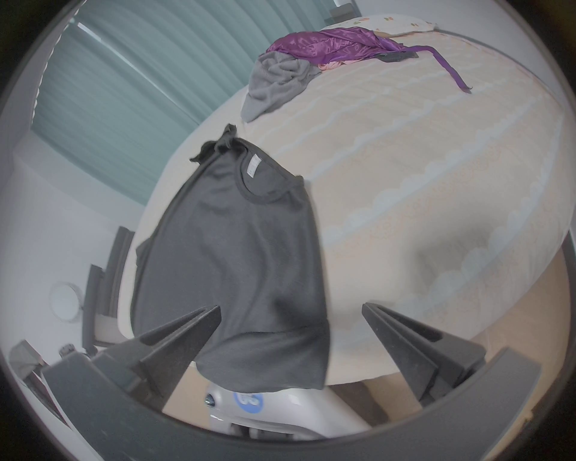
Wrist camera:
camera range gap pixel (273, 191) over pixel (319, 261): 0.061 metres
camera range gap pixel (200, 186) over pixel (385, 238): 0.204 metres
camera range gap pixel (273, 94) over pixel (373, 186): 0.143 metres
line length pixel (273, 191) to pixel (256, 95): 0.295 metres
pixel (256, 95) z-depth: 0.290 metres
pixel (200, 186) distance from pixel (273, 94): 0.256 metres
